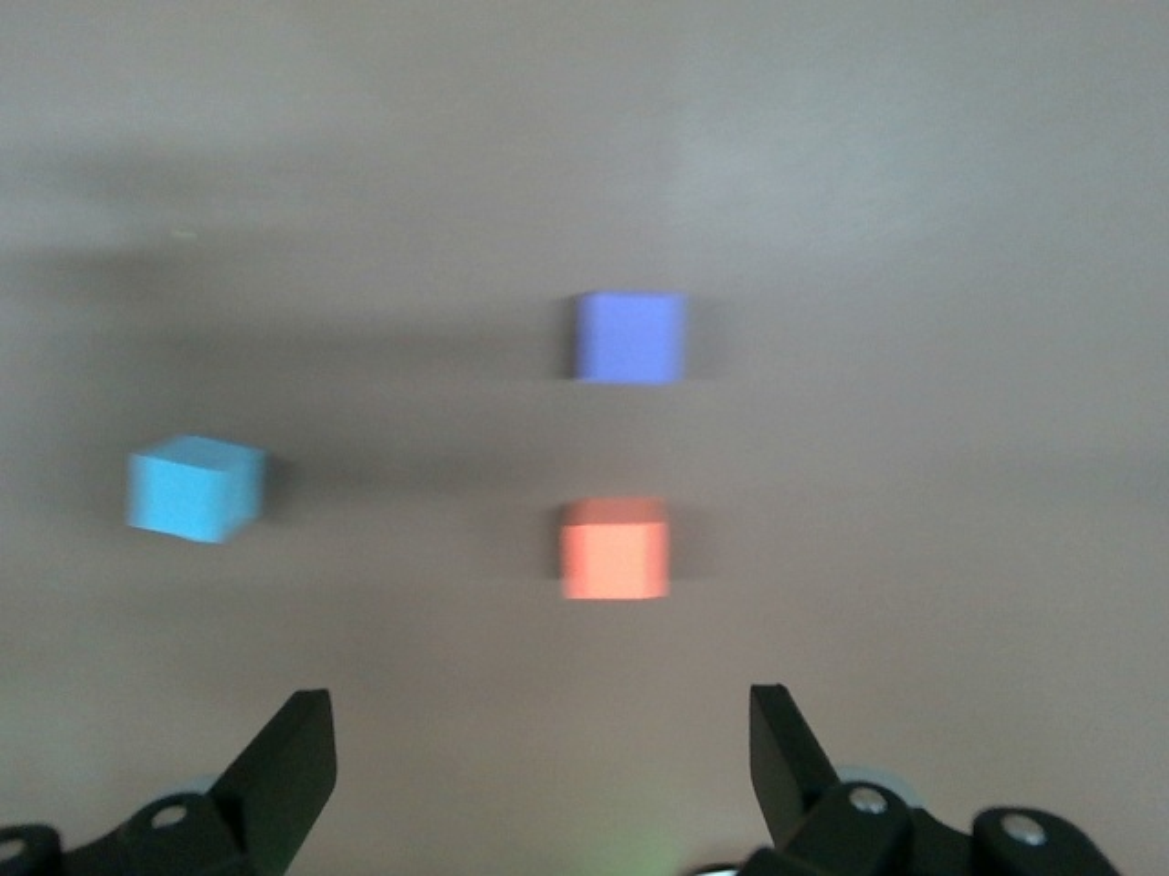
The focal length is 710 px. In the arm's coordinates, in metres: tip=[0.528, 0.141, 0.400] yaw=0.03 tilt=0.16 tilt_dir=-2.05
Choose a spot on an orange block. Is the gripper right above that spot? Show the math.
Orange block: pixel (616, 550)
Where the gripper would land: (610, 385)
Gap right in the picture ≈ 0.007 m
Gap up in the picture ≈ -0.112 m
Picture right, in the arm's axes = (cos(yaw), sin(yaw)) = (cos(0.03), sin(0.03)) = (1.000, 0.030)
Picture up, in the arm's axes = (-sin(yaw), cos(yaw)) = (-0.030, 1.000)
Move = gap right × picture right + gap up × picture up = 0.007 × (1.000, 0.030) + (-0.112) × (-0.030, 1.000) = (0.010, -0.112) m
New position = tip + move = (0.528, 0.141) + (0.010, -0.112) = (0.538, 0.029) m
Length of the move = √(0.010² + (-0.112)²) = 0.112 m
Lined up (within 0.02 m)? 0.112 ≥ 0.02, so no
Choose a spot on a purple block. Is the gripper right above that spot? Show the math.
Purple block: pixel (631, 336)
Where the gripper would land: (610, 385)
Gap right in the picture ≈ 0.017 m
Gap up in the picture ≈ 0.045 m
Picture right, in the arm's axes = (cos(yaw), sin(yaw)) = (cos(0.03), sin(0.03)) = (1.000, 0.030)
Picture up, in the arm's axes = (-sin(yaw), cos(yaw)) = (-0.030, 1.000)
Move = gap right × picture right + gap up × picture up = 0.017 × (1.000, 0.030) + 0.045 × (-0.030, 1.000) = (0.016, 0.046) m
New position = tip + move = (0.528, 0.141) + (0.016, 0.046) = (0.544, 0.187) m
Length of the move = √(0.016² + 0.046²) = 0.049 m
Lined up (within 0.02 m)? 0.049 ≥ 0.02, so no
